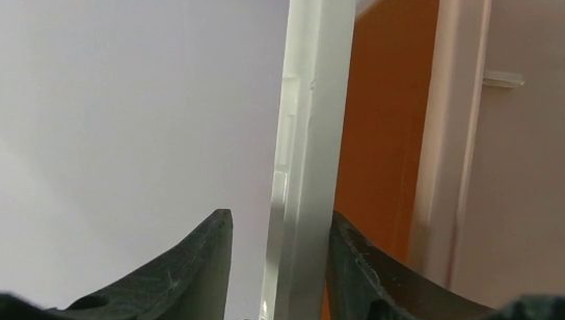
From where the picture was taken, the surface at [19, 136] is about 22.2 inches away.
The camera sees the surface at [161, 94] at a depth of 21.2 inches.
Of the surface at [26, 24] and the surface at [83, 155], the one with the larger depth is the surface at [83, 155].
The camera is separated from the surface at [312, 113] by 4.8 inches.
